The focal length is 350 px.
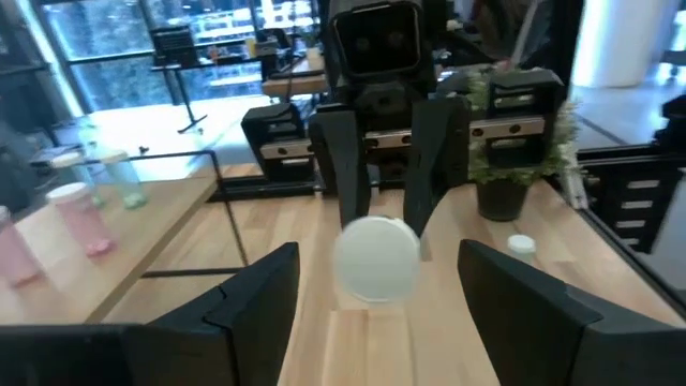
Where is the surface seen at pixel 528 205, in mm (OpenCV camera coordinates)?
(298, 15, 564)

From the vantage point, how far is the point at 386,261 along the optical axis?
105 millimetres

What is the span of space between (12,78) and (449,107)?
15.096ft

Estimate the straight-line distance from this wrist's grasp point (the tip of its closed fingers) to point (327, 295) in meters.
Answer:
0.34

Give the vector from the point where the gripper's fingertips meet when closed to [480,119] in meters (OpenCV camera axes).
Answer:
(0.069, -0.064, 0.095)

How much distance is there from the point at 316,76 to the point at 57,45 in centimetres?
397.4

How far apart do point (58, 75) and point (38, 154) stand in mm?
1259

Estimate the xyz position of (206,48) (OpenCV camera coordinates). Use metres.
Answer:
(-1.491, -1.569, 3.664)

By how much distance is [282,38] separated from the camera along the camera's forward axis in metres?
3.54

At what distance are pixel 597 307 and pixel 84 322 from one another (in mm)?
291

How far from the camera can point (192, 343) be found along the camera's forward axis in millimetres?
48

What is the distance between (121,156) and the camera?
0.36 meters

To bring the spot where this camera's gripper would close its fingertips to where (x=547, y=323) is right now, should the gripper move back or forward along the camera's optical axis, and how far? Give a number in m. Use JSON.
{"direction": "back", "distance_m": 0.044}

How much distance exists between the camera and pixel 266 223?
606mm

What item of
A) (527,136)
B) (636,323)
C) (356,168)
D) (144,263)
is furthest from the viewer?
(144,263)

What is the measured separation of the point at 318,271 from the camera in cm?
47.7

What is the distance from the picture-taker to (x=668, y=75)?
3.73 meters

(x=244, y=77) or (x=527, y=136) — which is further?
(x=244, y=77)

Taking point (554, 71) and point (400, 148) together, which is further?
point (554, 71)

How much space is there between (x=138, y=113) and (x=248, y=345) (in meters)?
5.15

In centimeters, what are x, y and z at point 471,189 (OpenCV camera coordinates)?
(22.7, -1.3, 63.1)

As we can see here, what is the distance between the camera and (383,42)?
193 mm

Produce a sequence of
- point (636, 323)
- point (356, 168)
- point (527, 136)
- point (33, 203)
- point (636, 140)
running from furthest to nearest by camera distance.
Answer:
1. point (33, 203)
2. point (636, 140)
3. point (527, 136)
4. point (356, 168)
5. point (636, 323)

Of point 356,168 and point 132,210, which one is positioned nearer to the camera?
point 356,168

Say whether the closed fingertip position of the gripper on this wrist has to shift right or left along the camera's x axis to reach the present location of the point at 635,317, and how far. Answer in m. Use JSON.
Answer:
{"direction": "right", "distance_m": 0.041}

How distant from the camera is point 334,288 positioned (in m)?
0.44
